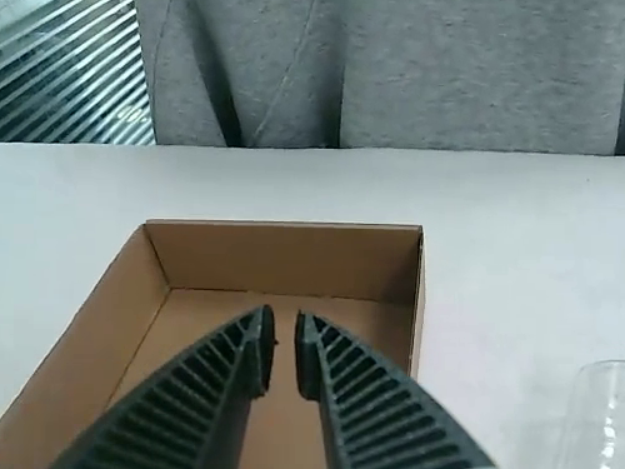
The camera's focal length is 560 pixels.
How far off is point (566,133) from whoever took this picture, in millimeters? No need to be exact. Around 449 millimetres.
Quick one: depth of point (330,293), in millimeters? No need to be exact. 366 millimetres or so.
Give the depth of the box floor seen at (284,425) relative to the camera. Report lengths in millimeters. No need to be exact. 299 millimetres.
